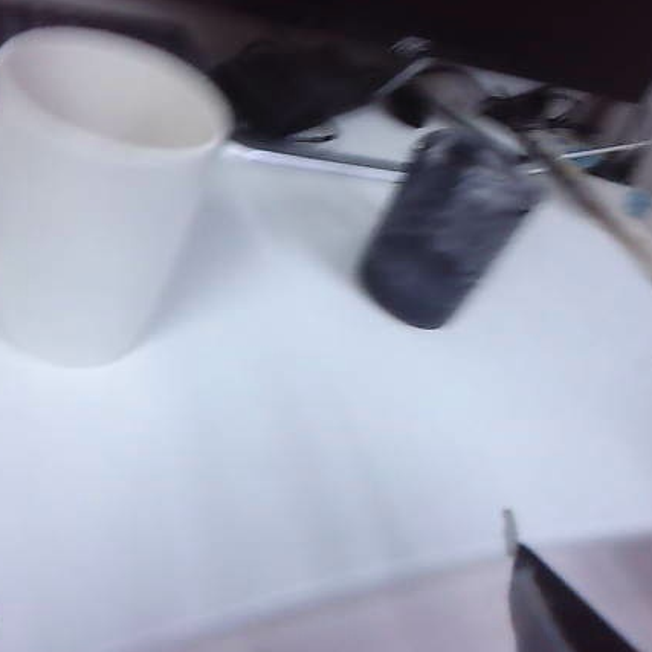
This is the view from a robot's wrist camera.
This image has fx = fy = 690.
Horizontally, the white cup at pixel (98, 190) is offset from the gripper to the left.
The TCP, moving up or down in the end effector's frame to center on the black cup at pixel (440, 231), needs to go 72 mm down.
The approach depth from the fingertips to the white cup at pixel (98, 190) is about 166 mm.
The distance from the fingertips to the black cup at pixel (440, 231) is 305 mm.
